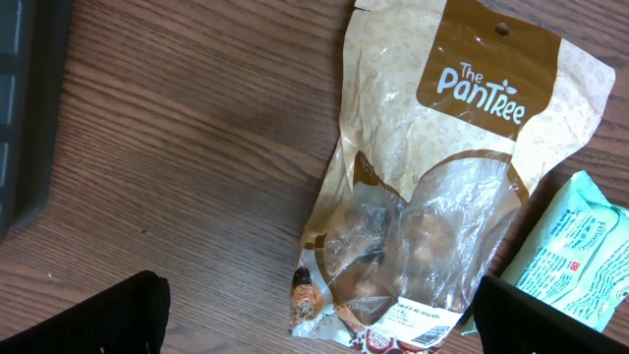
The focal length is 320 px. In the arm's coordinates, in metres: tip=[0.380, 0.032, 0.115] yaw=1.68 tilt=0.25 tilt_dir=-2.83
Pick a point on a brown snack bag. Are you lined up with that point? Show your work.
Brown snack bag: pixel (475, 94)
Spot straight below the gripper: (323, 194)
Gap right in the picture ≈ 0.076 m
Gap up in the picture ≈ 0.061 m
Picture right, in the arm's axes = (cos(yaw), sin(yaw)) = (cos(1.68), sin(1.68)) = (-0.109, 0.994)
Picture up, in the arm's axes = (-sin(yaw), cos(yaw)) = (-0.994, -0.109)
Move = gap right · picture right + gap up · picture up = 0.076 · (-0.109, 0.994) + 0.061 · (-0.994, -0.109) = (-0.069, 0.069) m
New position = tip + move = (0.380, 0.032) + (-0.069, 0.069) = (0.311, 0.101) m
Distance to move = √((-0.069)² + 0.069²) = 0.098 m
Lined up (within 0.02 m)? 0.098 ≥ 0.02, so no
